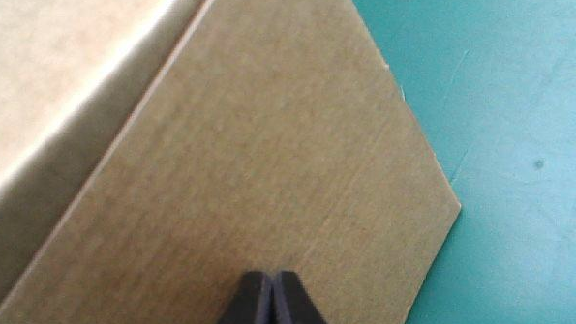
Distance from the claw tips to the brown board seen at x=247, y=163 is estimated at 4 centimetres.
